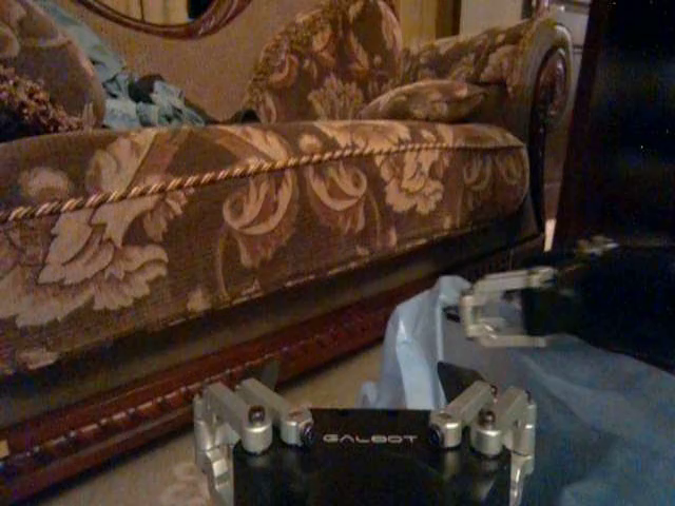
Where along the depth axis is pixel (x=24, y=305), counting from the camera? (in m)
0.403 meters
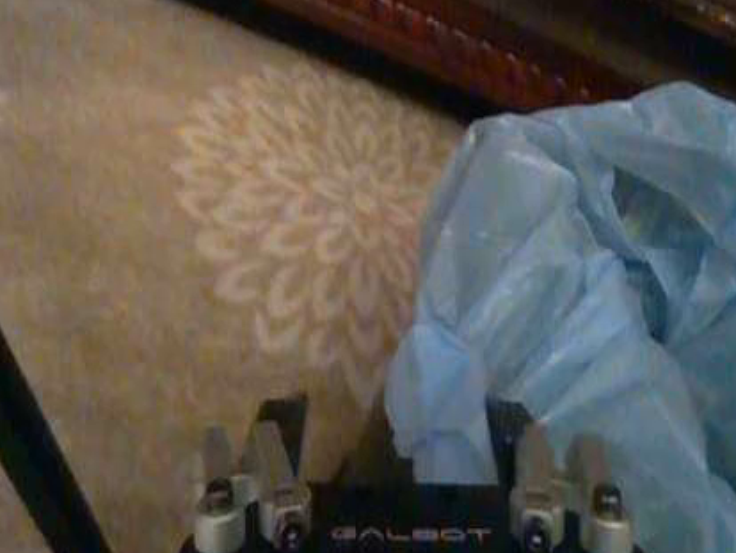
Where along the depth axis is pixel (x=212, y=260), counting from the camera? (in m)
0.570 meters
